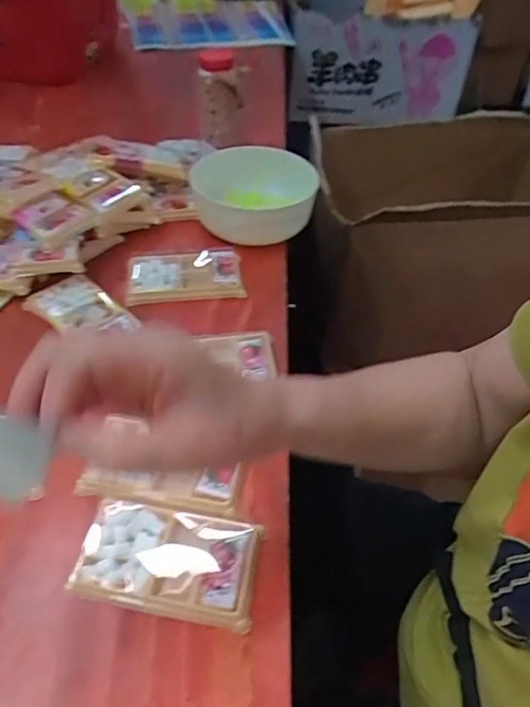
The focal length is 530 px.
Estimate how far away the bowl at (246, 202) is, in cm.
73.2
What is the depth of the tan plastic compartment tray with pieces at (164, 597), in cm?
40.1
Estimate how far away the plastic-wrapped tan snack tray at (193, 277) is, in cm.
64.0
